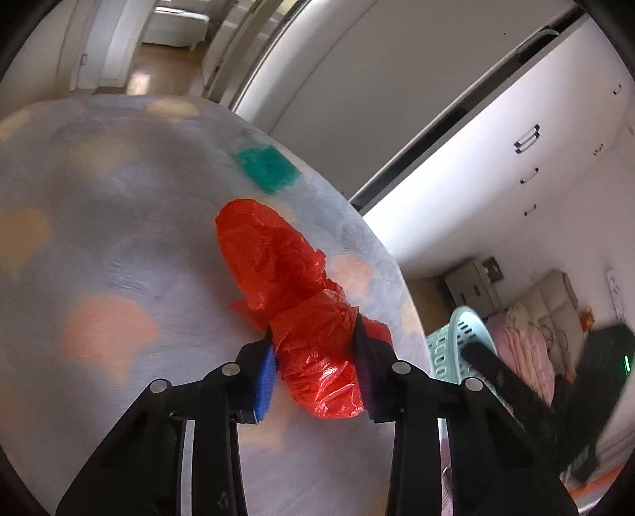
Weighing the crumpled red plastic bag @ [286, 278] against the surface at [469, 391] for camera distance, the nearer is the surface at [469, 391].
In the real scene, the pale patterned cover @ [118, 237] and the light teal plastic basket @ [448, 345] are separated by 40.0 centimetres, point to point.
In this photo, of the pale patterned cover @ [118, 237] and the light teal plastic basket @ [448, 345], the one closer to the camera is the pale patterned cover.
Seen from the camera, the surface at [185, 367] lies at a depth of 10.2 centimetres.
